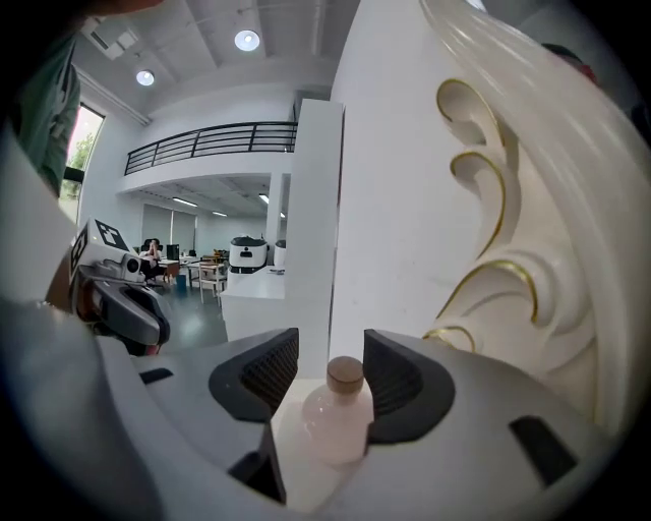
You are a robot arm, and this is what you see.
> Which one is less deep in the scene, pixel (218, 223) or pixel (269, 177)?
Pixel (269, 177).
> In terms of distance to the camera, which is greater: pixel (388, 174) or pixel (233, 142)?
Pixel (233, 142).
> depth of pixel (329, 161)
Approx. 0.70 m.
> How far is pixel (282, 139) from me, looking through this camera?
Approx. 2.74 m.
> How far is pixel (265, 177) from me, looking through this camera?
Approx. 2.83 m.
